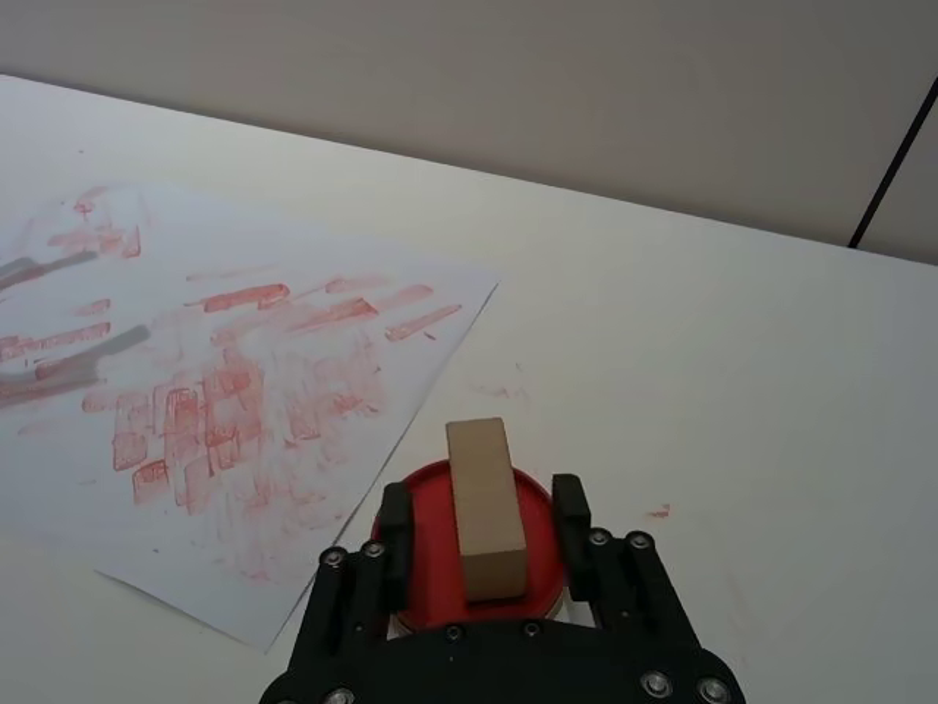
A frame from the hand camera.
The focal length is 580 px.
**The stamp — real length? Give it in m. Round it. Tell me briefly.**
Somewhere around 0.05 m.

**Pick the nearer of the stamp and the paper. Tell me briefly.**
That's the stamp.

